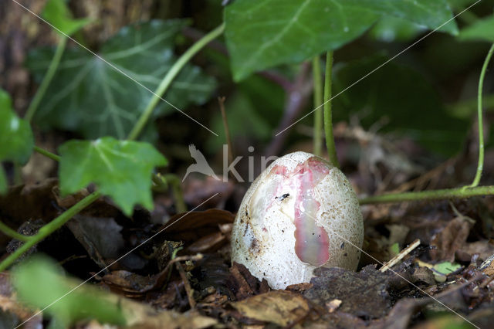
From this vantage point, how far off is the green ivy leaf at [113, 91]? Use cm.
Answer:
31.3
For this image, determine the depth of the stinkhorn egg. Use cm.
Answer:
20.8
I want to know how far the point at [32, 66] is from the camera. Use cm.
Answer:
30.7
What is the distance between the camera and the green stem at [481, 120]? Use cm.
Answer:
22.5
